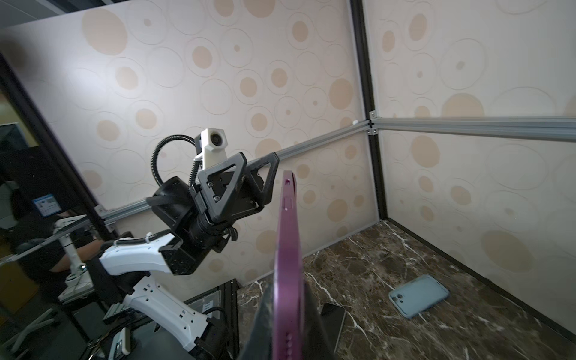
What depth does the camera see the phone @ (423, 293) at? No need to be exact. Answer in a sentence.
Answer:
In this image, the depth of the phone @ (423, 293) is roughly 582 millimeters.
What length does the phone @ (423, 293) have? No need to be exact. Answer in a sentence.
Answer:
Tip to tip, the phone @ (423, 293) measures about 151 millimeters.
